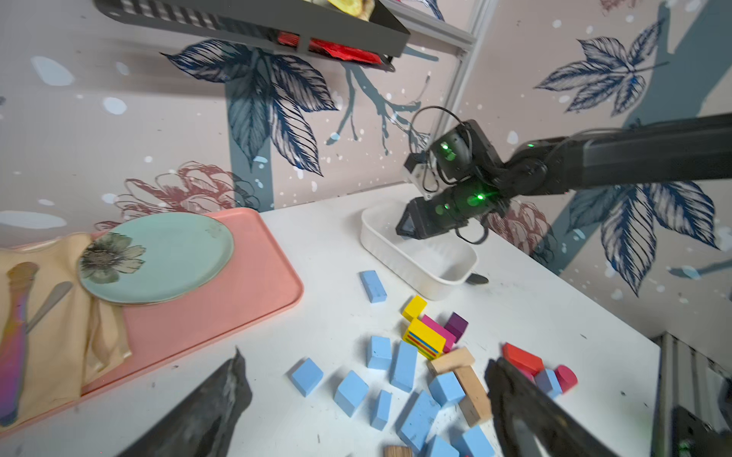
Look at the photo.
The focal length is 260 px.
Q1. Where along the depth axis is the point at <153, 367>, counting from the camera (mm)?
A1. 303 millimetres

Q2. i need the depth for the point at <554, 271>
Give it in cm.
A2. 72.9 centimetres

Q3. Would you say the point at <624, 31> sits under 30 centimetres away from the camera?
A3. nope

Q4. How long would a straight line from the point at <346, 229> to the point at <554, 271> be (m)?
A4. 0.607 metres

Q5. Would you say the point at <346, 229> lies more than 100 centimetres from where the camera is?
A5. nope

